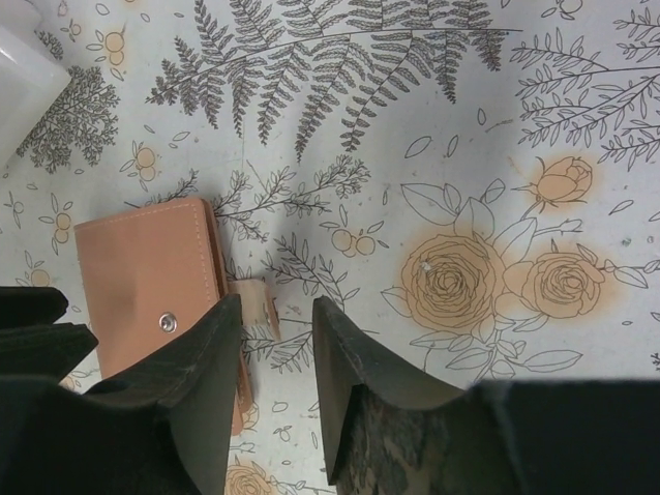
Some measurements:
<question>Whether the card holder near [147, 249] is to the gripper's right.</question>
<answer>Nope</answer>
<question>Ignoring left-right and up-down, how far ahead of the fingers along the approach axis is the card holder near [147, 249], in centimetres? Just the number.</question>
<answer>4.5</answer>
